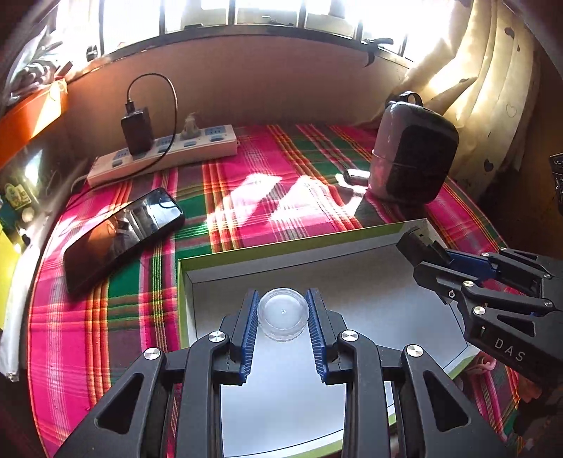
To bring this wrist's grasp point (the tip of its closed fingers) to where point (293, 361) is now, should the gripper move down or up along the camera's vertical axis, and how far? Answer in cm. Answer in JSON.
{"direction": "down", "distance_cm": 5.3}

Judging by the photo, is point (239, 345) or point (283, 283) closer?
point (239, 345)

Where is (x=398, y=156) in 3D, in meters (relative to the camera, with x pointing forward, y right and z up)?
(0.206, 0.132, 0.093)

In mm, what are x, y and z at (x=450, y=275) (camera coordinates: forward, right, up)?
(110, 112, -24)

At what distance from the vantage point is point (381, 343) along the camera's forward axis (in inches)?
5.83

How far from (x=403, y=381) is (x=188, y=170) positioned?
31.9cm

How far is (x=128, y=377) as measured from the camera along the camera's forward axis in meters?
0.05

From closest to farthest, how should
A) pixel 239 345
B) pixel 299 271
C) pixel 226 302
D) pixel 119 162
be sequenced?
pixel 239 345
pixel 226 302
pixel 299 271
pixel 119 162

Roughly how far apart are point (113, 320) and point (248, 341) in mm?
150

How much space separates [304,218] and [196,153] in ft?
0.62

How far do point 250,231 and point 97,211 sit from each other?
22.5cm

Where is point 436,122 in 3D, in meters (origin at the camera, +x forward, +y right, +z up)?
(0.174, 0.177, 0.133)

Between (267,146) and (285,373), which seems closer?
(285,373)

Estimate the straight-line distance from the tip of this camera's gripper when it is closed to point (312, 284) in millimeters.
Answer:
55

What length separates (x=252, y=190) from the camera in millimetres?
253

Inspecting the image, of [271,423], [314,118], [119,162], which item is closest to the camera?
[271,423]

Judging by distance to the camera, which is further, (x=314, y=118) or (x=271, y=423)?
(x=314, y=118)

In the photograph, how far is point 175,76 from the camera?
29.7cm

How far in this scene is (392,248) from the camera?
210 millimetres

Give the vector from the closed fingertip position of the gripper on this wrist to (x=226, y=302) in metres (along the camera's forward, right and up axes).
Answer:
(0.031, -0.043, -0.015)

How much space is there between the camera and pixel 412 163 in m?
0.21

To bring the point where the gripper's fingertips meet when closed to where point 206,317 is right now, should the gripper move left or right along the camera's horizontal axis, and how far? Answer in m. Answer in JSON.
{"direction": "left", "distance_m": 0.058}

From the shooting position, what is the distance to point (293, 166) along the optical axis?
0.30m

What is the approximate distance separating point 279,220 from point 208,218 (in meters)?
0.08

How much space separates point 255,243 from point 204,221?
6.2 centimetres

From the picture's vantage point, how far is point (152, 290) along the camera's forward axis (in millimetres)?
162

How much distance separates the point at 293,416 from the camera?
111 millimetres
